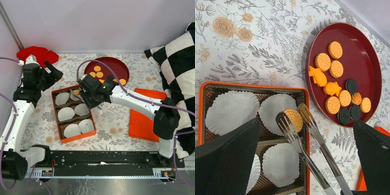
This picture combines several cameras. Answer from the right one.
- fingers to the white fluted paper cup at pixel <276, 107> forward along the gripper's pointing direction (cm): 15.1
